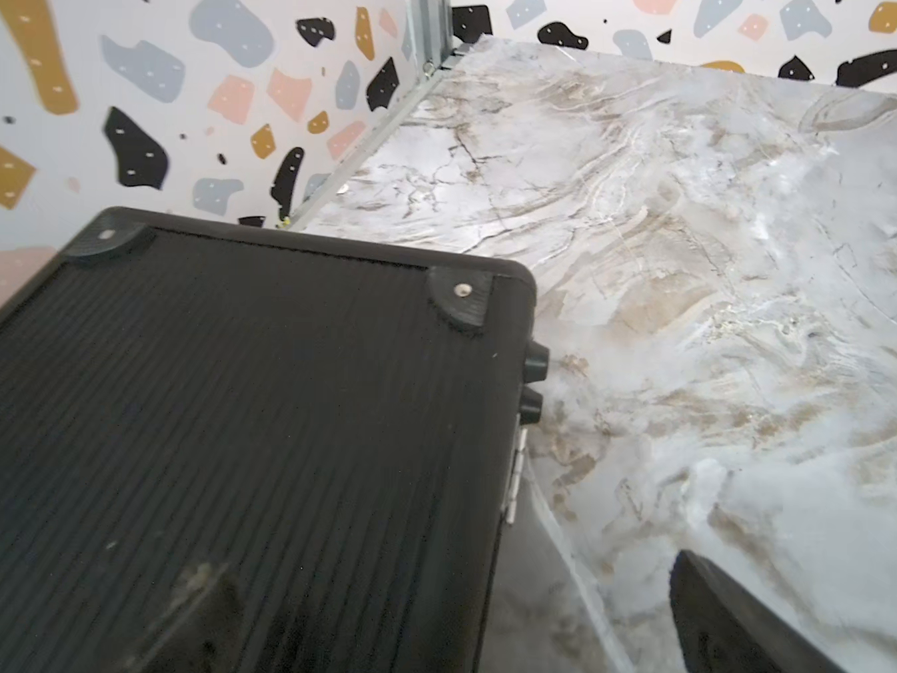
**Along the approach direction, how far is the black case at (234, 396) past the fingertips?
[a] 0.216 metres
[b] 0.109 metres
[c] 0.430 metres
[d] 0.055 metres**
[d] 0.055 metres

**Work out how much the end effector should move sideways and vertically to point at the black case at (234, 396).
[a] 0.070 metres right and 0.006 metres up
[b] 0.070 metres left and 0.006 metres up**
[b] 0.070 metres left and 0.006 metres up

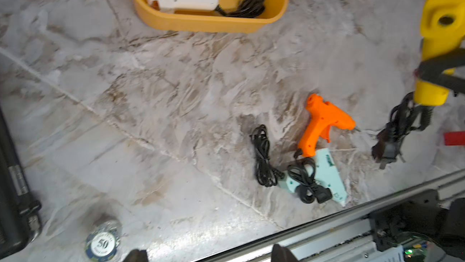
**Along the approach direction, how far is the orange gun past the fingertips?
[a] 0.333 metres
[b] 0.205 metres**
[a] 0.333 metres

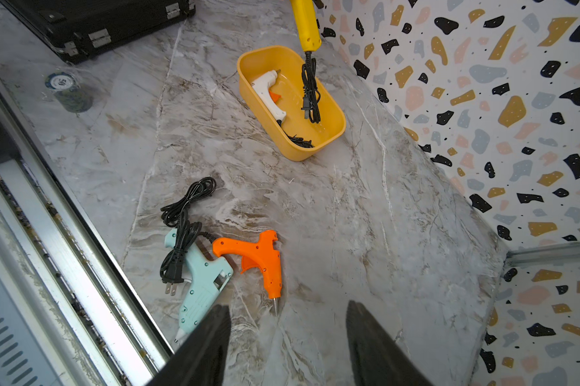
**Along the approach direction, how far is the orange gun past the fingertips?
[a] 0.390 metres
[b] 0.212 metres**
[b] 0.212 metres

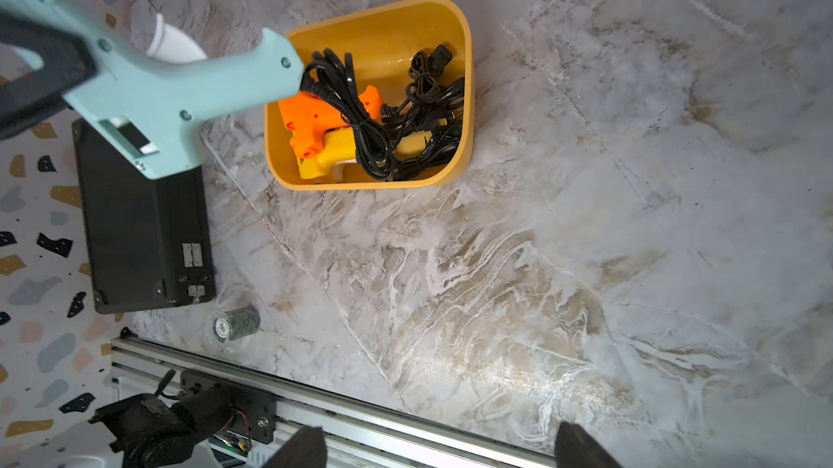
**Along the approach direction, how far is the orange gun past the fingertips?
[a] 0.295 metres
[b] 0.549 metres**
[a] 0.295 metres

